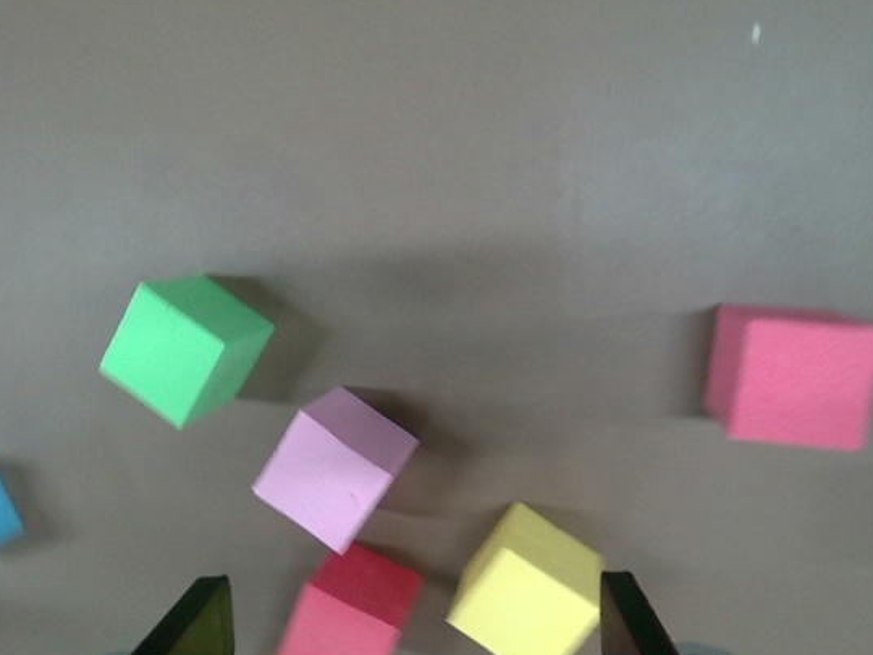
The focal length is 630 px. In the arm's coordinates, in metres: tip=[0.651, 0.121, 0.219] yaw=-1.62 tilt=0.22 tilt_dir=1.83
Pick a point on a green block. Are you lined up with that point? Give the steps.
Green block: pixel (186, 345)
Where the gripper would land: (512, 390)
Offset right in the image ≈ -0.174 m
Offset up in the image ≈ 0.034 m
Image right, in the arm's axes = (cos(yaw), sin(yaw)) = (cos(-1.62), sin(-1.62)) = (-0.049, -0.999)
Image up, in the arm's axes = (-sin(yaw), cos(yaw)) = (0.999, -0.049)
Move = offset right × image right + offset up × image up = -0.174 × (-0.049, -0.999) + 0.034 × (0.999, -0.049) = (0.042, 0.172) m
Target = tip + move = (0.651, 0.121) + (0.042, 0.172) = (0.693, 0.293) m
Length of the move = √(0.042² + 0.172²) = 0.177 m
Lined up (within 0.02 m)? 0.177 ≥ 0.02, so no
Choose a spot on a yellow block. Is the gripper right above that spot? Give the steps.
Yellow block: pixel (527, 587)
Where the gripper would land: (512, 390)
Offset right in the image ≈ 0.015 m
Offset up in the image ≈ -0.095 m
Image right, in the arm's axes = (cos(yaw), sin(yaw)) = (cos(-1.62), sin(-1.62)) = (-0.049, -0.999)
Image up, in the arm's axes = (-sin(yaw), cos(yaw)) = (0.999, -0.049)
Move = offset right × image right + offset up × image up = 0.015 × (-0.049, -0.999) + (-0.095) × (0.999, -0.049) = (-0.096, -0.010) m
Target = tip + move = (0.651, 0.121) + (-0.096, -0.010) = (0.555, 0.111) m
Length of the move = √((-0.096)² + (-0.010)²) = 0.097 m
Lined up (within 0.02 m)? 0.097 ≥ 0.02, so no
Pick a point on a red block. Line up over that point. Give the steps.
Red block: pixel (351, 612)
Where the gripper would land: (512, 390)
Offset right in the image ≈ -0.088 m
Offset up in the image ≈ -0.123 m
Image right, in the arm's axes = (cos(yaw), sin(yaw)) = (cos(-1.62), sin(-1.62)) = (-0.049, -0.999)
Image up, in the arm's axes = (-sin(yaw), cos(yaw)) = (0.999, -0.049)
Move = offset right × image right + offset up × image up = -0.088 × (-0.049, -0.999) + (-0.123) × (0.999, -0.049) = (-0.119, 0.094) m
Target = tip + move = (0.651, 0.121) + (-0.119, 0.094) = (0.532, 0.215) m
Length of the move = √((-0.119)² + 0.094²) = 0.152 m
Already lined up (within 0.02 m)? 0.152 ≥ 0.02, so no
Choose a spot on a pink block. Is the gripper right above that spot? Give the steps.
Pink block: pixel (341, 452)
Where the gripper would land: (512, 390)
Offset right in the image ≈ -0.088 m
Offset up in the image ≈ -0.024 m
Image right, in the arm's axes = (cos(yaw), sin(yaw)) = (cos(-1.62), sin(-1.62)) = (-0.049, -0.999)
Image up, in the arm's axes = (-sin(yaw), cos(yaw)) = (0.999, -0.049)
Move = offset right × image right + offset up × image up = -0.088 × (-0.049, -0.999) + (-0.024) × (0.999, -0.049) = (-0.020, 0.089) m
Target = tip + move = (0.651, 0.121) + (-0.020, 0.089) = (0.631, 0.210) m
Length of the move = √((-0.020)² + 0.089²) = 0.091 m
Lined up (within 0.02 m)? 0.091 ≥ 0.02, so no
